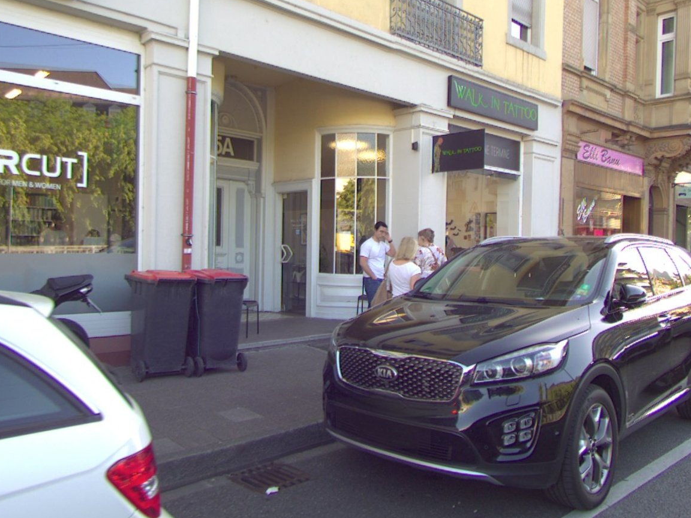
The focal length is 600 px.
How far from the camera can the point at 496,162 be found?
11.8 m

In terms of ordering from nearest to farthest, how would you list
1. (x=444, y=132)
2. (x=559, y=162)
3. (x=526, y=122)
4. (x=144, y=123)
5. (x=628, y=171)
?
(x=144, y=123) < (x=444, y=132) < (x=526, y=122) < (x=559, y=162) < (x=628, y=171)

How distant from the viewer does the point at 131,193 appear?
22.0 ft

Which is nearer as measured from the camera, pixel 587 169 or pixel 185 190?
pixel 185 190

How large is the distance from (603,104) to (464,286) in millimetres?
11104

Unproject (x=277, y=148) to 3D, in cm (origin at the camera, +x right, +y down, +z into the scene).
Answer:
(-128, -198, 1100)

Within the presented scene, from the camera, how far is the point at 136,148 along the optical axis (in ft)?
21.8

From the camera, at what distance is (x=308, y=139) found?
10.4 metres

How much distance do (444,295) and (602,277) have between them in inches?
44.1

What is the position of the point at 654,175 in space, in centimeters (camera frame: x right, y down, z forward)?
(842, -221, 1694)

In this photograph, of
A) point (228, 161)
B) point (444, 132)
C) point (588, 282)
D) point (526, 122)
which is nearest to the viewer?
point (588, 282)

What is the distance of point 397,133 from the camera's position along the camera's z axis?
10.2 metres

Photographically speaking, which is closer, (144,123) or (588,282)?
(588,282)

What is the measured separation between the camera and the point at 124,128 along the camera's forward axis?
6.59 meters

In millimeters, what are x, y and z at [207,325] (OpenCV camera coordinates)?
(-1444, 670, 6137)

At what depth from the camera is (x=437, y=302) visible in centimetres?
442

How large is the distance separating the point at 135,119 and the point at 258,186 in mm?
4543

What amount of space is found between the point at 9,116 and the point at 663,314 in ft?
33.7

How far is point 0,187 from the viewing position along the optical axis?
994 centimetres

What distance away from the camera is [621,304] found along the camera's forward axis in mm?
4305

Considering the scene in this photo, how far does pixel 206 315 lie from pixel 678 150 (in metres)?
14.4

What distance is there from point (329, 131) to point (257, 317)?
11.2ft

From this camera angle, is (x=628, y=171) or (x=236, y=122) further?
(x=628, y=171)
